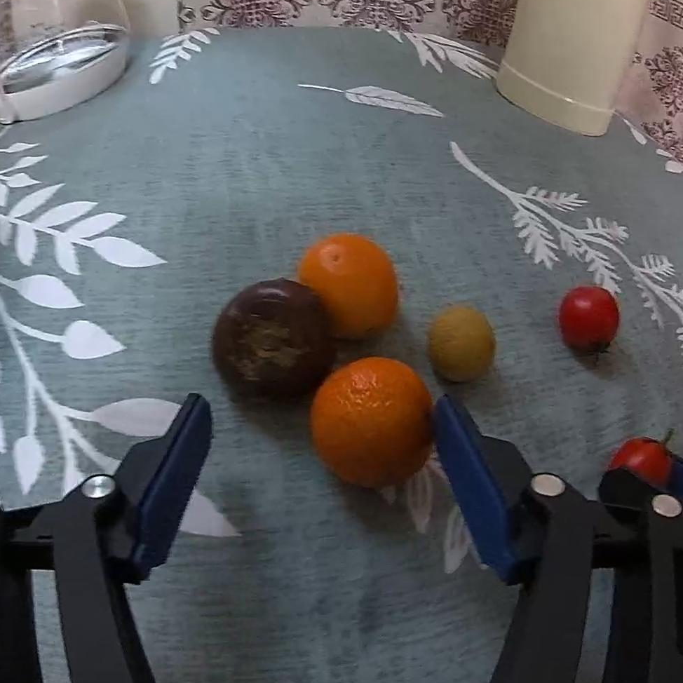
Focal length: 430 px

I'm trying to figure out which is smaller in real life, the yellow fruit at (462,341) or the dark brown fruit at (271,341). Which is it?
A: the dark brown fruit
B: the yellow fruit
B
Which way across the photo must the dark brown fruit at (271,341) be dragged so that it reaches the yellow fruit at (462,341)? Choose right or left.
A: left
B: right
B
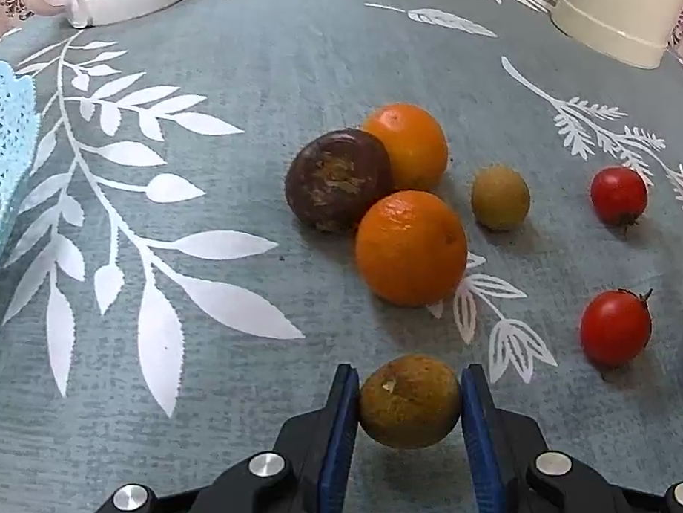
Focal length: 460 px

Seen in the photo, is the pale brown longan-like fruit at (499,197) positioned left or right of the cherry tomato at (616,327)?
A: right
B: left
B
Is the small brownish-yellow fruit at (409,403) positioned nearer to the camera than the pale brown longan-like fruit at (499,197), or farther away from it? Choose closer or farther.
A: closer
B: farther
A
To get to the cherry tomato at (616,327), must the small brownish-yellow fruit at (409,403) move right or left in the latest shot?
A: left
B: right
B
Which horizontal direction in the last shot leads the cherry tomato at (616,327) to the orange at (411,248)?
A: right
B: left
B
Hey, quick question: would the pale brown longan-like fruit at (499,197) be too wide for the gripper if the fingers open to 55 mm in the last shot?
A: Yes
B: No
B
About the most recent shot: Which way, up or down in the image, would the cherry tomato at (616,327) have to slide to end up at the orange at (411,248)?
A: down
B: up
B
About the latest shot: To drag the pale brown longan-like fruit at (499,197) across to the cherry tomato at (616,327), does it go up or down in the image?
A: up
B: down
B
